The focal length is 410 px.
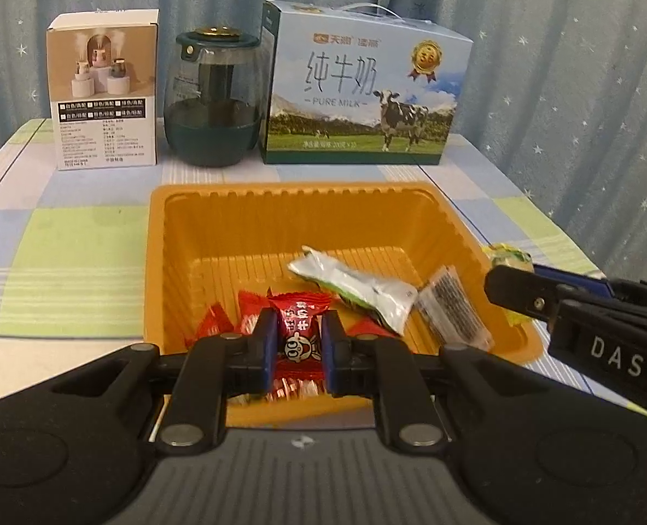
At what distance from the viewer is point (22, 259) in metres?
0.31

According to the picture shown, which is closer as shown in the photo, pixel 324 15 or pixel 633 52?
pixel 324 15

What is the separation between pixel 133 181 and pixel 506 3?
0.71 meters

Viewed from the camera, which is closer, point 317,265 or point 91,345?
point 91,345

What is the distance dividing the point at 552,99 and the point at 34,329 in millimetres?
933

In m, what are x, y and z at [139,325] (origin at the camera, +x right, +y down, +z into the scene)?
(-0.145, 0.053, 0.300)

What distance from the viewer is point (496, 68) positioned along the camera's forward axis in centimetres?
68.1

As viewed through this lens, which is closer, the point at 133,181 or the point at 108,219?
the point at 108,219

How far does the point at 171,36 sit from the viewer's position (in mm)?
654

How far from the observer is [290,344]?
5.80 inches

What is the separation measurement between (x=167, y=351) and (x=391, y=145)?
43.9cm

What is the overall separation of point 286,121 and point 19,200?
0.34 metres

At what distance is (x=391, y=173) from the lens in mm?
562

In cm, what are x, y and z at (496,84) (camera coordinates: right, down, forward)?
(34.8, -34.2, 70.0)

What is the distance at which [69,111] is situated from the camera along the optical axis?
1.272 feet

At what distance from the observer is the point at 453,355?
0.10 meters

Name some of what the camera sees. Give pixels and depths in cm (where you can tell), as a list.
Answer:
- checked tablecloth (39,256): 32.3 cm
- milk carton box (362,87): 48.6 cm
- white-green packet (356,289): 33.9 cm
- dark glass jar (214,98)
- white product box (105,92): 39.2 cm
- clear dark-printed packet (455,311)

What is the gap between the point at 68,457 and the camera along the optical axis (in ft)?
0.16
